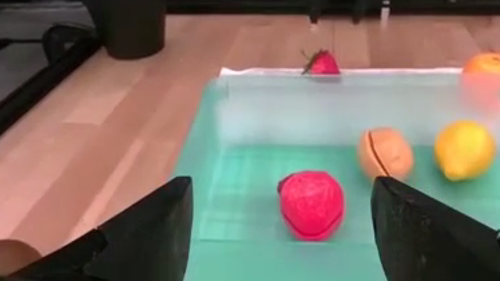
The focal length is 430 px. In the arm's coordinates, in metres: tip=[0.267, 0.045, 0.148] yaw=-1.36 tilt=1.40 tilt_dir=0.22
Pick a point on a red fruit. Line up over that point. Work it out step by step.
Red fruit: pixel (312, 205)
Going straight down, the gripper lands: below the picture
Error right in the picture ~ 0.025 m
Error up in the picture ~ 0.128 m
Picture right, in the arm's axes = (cos(yaw), sin(yaw)) = (cos(-1.36), sin(-1.36)) = (0.209, -0.978)
Picture up, in the arm's axes = (-sin(yaw), cos(yaw)) = (0.978, 0.209)
Move = error right * picture right + error up * picture up = 0.025 * (0.209, -0.978) + 0.128 * (0.978, 0.209) = (0.130, 0.002) m
New position = tip + move = (0.267, 0.045) + (0.130, 0.002) = (0.397, 0.047) m
Length of the move = sqrt(0.130**2 + 0.002**2) = 0.130 m
Already lined up (within 0.02 m)? 0.130 >= 0.02, so no
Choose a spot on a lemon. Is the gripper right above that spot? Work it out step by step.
Lemon: pixel (467, 149)
Going straight down, the gripper lands: below the picture
Error right in the picture ~ 0.147 m
Error up in the picture ~ 0.182 m
Picture right, in the arm's axes = (cos(yaw), sin(yaw)) = (cos(-1.36), sin(-1.36)) = (0.209, -0.978)
Picture up, in the arm's axes = (-sin(yaw), cos(yaw)) = (0.978, 0.209)
Move = error right * picture right + error up * picture up = 0.147 * (0.209, -0.978) + 0.182 * (0.978, 0.209) = (0.209, -0.106) m
New position = tip + move = (0.267, 0.045) + (0.209, -0.106) = (0.476, -0.061) m
Length of the move = sqrt(0.209**2 + (-0.106)**2) = 0.234 m
Lined up (within 0.02 m)? 0.234 >= 0.02, so no
